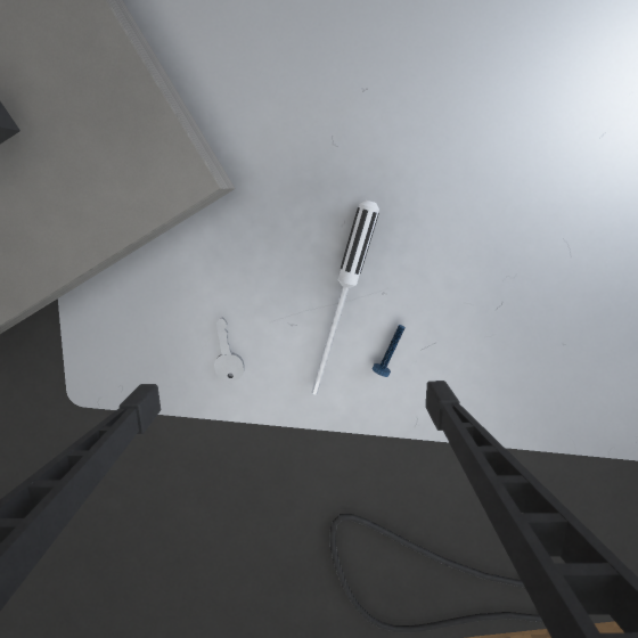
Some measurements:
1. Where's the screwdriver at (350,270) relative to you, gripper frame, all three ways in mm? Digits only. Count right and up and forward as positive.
[27, 23, 117]
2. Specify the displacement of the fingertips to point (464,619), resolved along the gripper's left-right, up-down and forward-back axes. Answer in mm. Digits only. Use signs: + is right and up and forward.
[130, -274, 136]
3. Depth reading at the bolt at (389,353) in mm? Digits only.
264
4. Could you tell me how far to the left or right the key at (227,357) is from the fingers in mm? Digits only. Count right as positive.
-52
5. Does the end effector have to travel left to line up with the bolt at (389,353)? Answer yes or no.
No
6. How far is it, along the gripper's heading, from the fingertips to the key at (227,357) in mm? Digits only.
129
